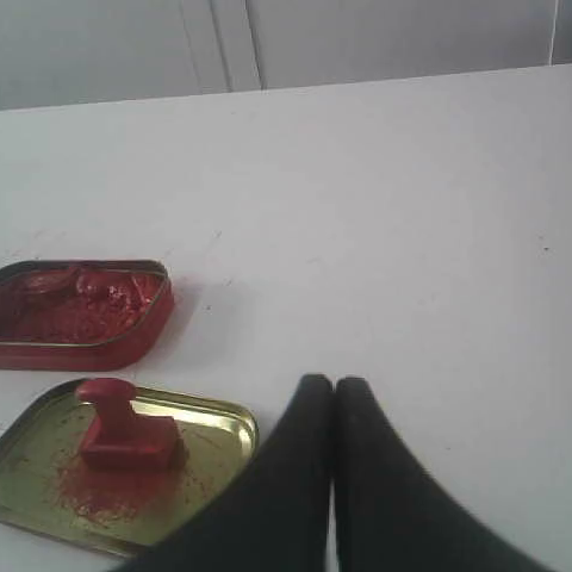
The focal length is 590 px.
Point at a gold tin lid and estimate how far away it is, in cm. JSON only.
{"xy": [211, 420], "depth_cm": 30.4}
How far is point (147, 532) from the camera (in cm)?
26.2
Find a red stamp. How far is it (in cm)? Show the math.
Pixel: (122, 431)
Opposite edges: (89, 424), (175, 424)
Size in pixels = 175 - 89 = 86 px
Physical size: about 4.2 cm
Distance = focal length * physical size / size in pixels = 590 * 4.2 / 86 = 28.8 cm
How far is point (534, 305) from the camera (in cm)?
34.8
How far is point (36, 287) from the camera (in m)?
0.397
